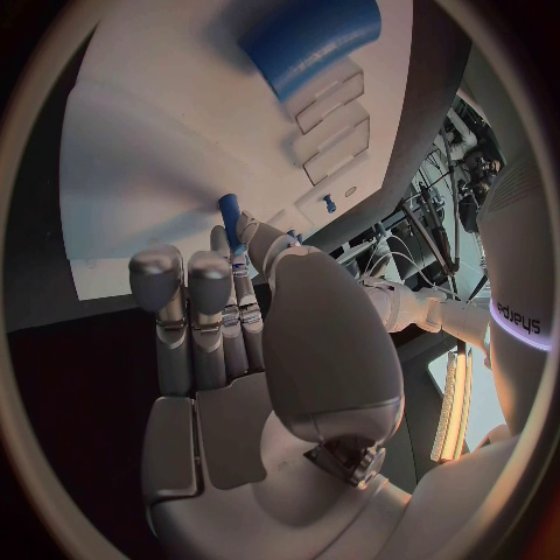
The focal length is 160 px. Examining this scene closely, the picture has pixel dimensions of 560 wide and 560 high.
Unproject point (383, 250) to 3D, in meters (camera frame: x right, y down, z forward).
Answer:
(1.042, -0.224, 1.299)

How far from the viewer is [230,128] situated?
81 mm

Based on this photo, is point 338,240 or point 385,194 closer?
point 385,194

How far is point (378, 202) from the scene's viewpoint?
1.189 ft

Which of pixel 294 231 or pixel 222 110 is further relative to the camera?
pixel 294 231

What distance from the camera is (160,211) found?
104 mm

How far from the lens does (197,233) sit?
0.155 metres

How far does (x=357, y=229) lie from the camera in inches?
20.88

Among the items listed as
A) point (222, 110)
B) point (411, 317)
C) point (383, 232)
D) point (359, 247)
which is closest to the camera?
point (222, 110)

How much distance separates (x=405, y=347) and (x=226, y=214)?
3519mm

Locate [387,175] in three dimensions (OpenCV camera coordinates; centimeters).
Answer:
(22.2, -16.5, 23.7)

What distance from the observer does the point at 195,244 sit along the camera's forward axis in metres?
0.167

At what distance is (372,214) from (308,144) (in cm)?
46.1

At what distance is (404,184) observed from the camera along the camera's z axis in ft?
1.062

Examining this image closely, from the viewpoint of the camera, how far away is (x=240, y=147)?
97 millimetres

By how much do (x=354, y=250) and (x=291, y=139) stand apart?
1.563 metres

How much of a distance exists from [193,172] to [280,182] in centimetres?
8.8
